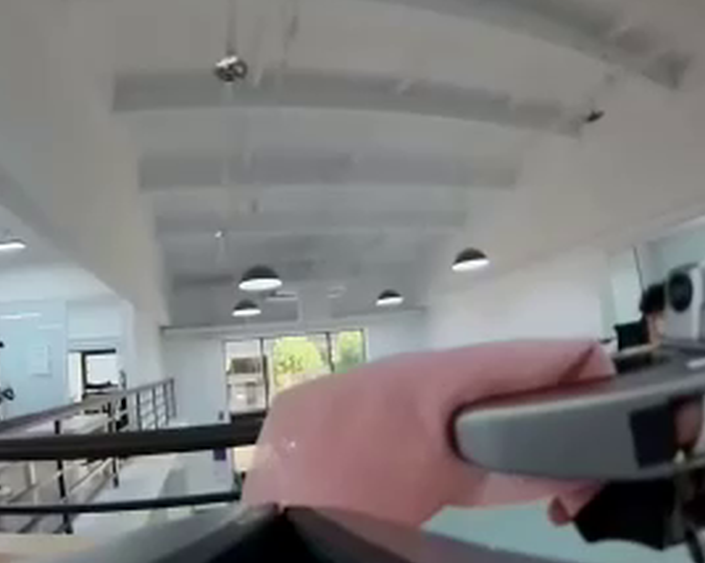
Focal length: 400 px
How far does point <632, 416> lie from the point of view of this shot (cm)? Answer: 11 centimetres
How far does point <324, 438> lie from the point of view of this shot (cm)? Answer: 16 centimetres
How far does point <180, 117> lie from the point of view of this shot (cm)? Answer: 380 centimetres
How far does point <88, 64> lie from the point of view of this shot (cm)? Answer: 247 centimetres
How far does point <432, 148> lie from the point of view of this shot (cm)? Answer: 548 centimetres
How far does point <293, 311> lie from the point of view of this shot (cm)? Answer: 648 centimetres
Tell me how far it is between point <432, 148> and point <632, 416>. Report lengths in cm. Answer: 579 centimetres
Say the depth of point <456, 190>. Report lengths in cm. Answer: 670 centimetres
